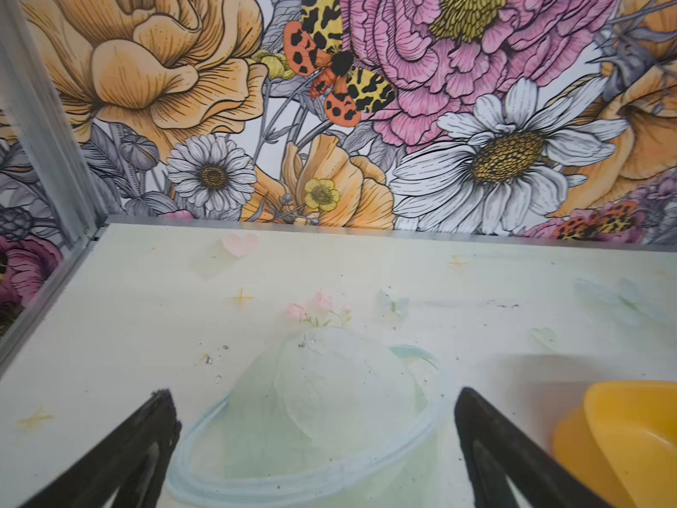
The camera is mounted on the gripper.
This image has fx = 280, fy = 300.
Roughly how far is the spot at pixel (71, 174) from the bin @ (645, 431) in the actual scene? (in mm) Approx. 740 mm.
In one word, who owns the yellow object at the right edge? Unknown
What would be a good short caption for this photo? Pale printed tabletop against a floral backdrop
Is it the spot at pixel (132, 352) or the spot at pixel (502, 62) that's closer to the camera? The spot at pixel (132, 352).
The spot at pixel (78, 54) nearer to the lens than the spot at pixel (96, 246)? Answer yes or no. Yes.
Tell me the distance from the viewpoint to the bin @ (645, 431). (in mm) Approx. 319 mm.
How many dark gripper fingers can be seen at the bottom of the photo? There are two dark gripper fingers.
